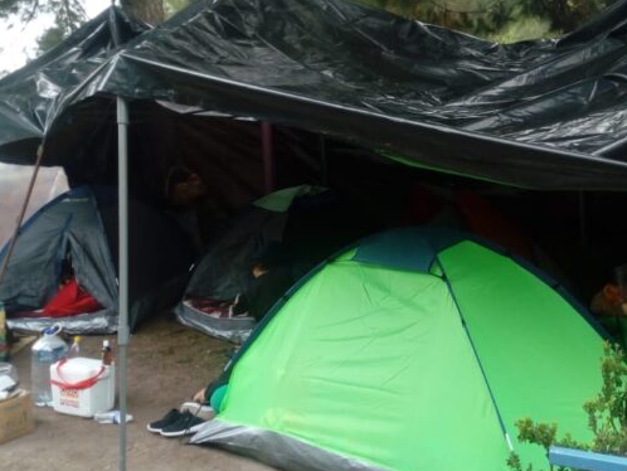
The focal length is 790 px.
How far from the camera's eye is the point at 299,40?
5.03m

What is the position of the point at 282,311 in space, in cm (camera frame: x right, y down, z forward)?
(-17, 43, 451)

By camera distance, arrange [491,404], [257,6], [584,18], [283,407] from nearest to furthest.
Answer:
[491,404]
[283,407]
[257,6]
[584,18]

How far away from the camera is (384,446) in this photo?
150 inches

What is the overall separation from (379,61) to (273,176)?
2.72 m

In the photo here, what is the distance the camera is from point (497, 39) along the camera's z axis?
9.07 metres

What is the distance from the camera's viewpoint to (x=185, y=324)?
6755mm

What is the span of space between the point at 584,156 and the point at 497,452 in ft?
4.42

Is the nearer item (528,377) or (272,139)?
(528,377)

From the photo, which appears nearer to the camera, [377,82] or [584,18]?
[377,82]

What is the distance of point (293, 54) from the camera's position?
4796 mm

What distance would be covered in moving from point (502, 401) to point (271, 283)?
2.63 m

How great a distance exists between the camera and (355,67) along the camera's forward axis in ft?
15.7

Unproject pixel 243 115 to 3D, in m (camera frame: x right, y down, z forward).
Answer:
(-0.34, -0.58, 3.87)

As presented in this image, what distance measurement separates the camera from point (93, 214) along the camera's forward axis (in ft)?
22.5

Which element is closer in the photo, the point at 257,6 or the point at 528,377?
the point at 528,377

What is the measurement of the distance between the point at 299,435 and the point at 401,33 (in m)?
2.98

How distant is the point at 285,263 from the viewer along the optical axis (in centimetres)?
604

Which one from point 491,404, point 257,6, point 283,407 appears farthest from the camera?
point 257,6

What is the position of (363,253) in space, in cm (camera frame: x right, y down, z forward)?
(27, 10, 434)

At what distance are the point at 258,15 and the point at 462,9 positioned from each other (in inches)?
160

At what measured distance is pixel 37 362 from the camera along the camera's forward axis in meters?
5.28

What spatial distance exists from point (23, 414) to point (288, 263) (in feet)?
7.02
